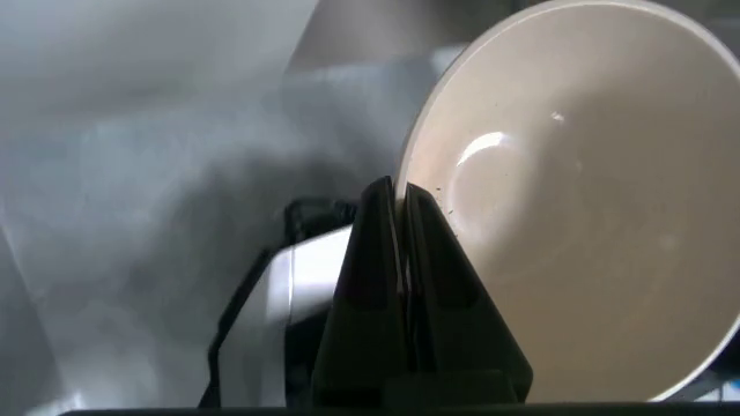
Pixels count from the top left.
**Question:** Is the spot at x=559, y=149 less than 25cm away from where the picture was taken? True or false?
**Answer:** true

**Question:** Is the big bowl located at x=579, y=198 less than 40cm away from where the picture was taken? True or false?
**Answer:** true

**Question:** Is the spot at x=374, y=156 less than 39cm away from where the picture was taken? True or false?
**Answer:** false

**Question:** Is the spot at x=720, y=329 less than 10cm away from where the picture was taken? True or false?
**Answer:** false

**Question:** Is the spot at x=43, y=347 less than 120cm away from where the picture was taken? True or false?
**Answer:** true

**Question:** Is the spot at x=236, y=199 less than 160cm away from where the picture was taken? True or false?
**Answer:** true

